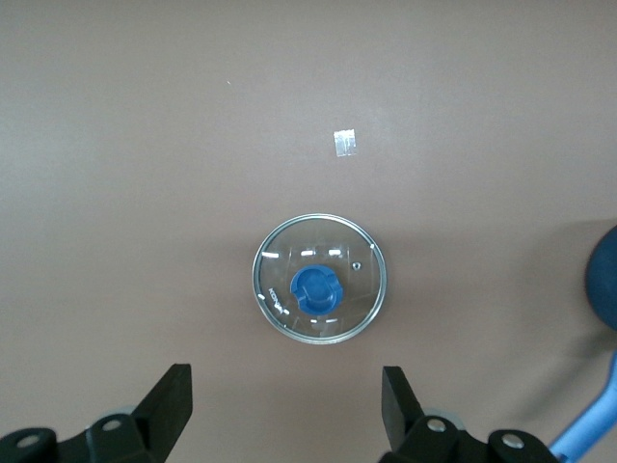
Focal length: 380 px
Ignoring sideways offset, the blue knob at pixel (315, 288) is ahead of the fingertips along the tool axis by 26.5 centimeters.
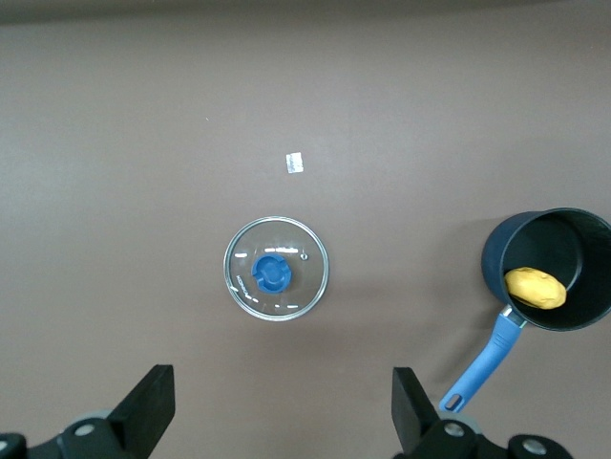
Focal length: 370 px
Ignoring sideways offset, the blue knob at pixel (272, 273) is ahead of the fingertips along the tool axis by 39.3 centimeters.
